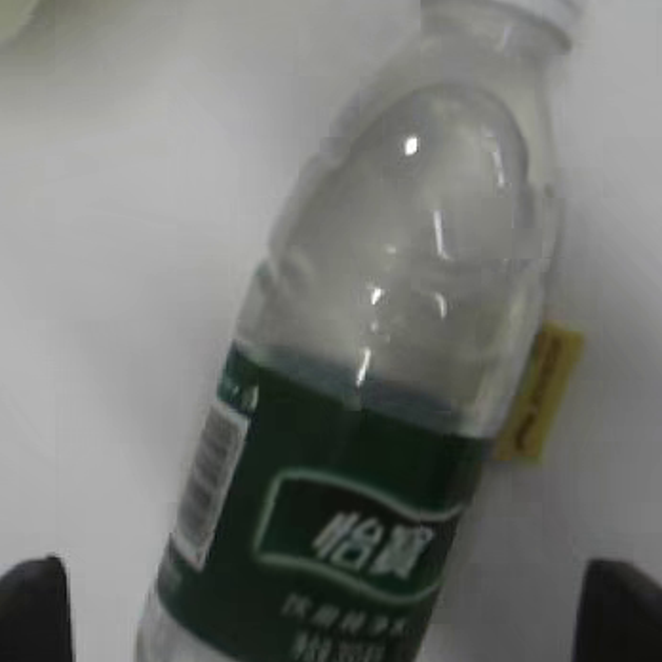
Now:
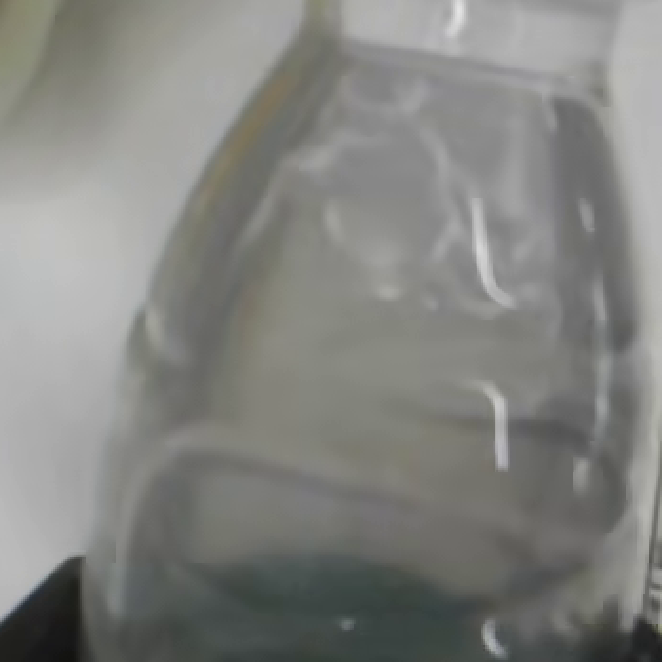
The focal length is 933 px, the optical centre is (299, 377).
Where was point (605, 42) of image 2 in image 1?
out of view
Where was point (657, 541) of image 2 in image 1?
out of view
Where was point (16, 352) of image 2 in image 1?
[97, 276]
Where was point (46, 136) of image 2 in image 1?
[105, 43]
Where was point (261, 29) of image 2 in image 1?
out of view
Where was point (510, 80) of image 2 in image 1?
out of view
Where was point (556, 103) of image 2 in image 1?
out of view
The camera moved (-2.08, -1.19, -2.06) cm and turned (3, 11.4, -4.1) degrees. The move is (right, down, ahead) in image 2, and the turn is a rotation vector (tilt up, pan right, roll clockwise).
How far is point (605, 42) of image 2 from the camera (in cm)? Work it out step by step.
In image 1: out of view, so can't triangulate
Estimated depth ≈ 24.9 cm
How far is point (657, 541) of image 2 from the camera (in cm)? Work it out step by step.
In image 1: out of view, so can't triangulate
Estimated depth ≈ 25.7 cm
